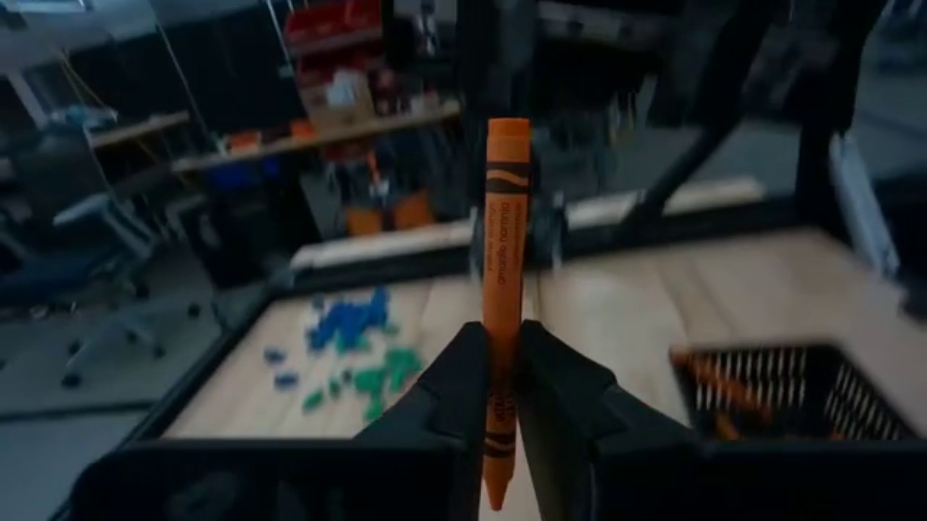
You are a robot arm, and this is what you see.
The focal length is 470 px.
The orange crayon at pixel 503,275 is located 0.7in from the end effector's fingertips.
